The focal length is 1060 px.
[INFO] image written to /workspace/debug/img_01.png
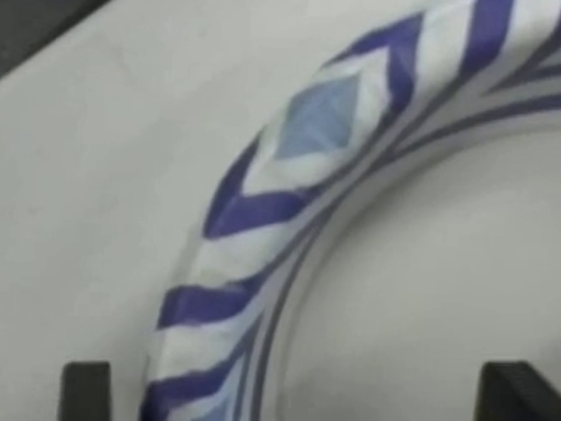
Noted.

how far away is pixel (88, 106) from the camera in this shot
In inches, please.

7.0 inches

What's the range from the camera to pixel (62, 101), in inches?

7.0 inches

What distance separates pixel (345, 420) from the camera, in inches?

7.8 inches

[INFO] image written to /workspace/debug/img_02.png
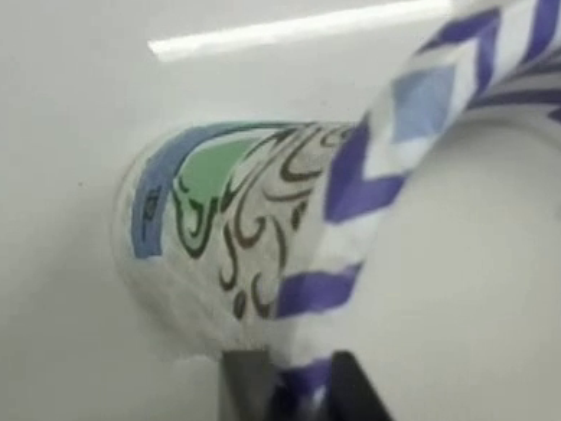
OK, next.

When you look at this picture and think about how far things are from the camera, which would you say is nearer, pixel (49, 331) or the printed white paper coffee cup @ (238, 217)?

the printed white paper coffee cup @ (238, 217)

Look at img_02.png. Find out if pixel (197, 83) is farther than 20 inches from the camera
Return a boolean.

false

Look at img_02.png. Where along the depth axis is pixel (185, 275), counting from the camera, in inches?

10.0 inches

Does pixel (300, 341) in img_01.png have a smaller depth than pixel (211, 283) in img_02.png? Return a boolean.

true

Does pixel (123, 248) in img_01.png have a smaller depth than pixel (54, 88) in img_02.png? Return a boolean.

true

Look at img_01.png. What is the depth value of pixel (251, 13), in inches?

7.2 inches

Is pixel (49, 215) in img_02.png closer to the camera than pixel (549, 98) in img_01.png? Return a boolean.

false

